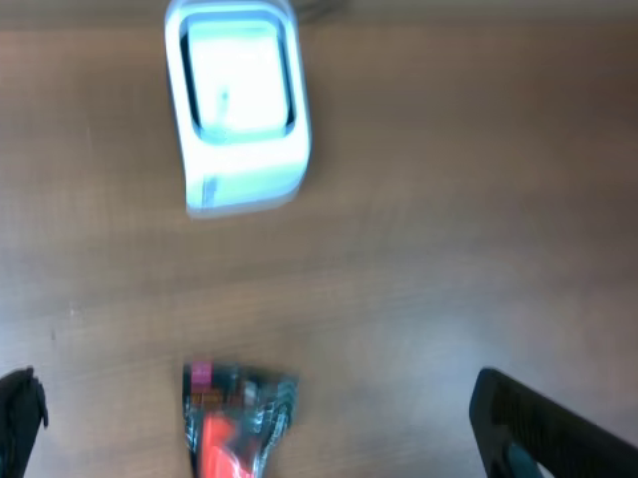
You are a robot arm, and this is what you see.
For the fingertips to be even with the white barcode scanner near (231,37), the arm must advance 24.7 cm.
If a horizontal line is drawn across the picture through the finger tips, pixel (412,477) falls below it.
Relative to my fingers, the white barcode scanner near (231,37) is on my left.
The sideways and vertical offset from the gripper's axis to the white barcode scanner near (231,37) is 1.7 cm left and 6.7 cm up.
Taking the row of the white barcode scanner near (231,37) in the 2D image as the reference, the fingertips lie below it.
